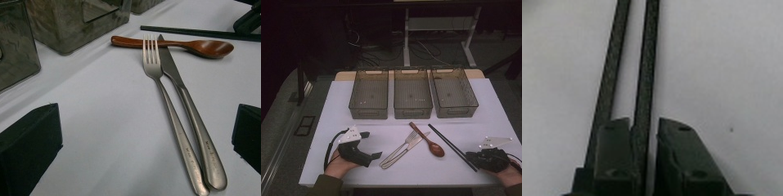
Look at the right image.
Is the spot at (541, 52) out past 89 millimetres from the camera?
Answer: yes
How far is the spot at (732, 62) away from the chopsticks at pixel (621, 21), in mm?
Answer: 41 millimetres
How far into the scene is the chopsticks at pixel (621, 21), counting from the camera, in mm?
Answer: 133 millimetres
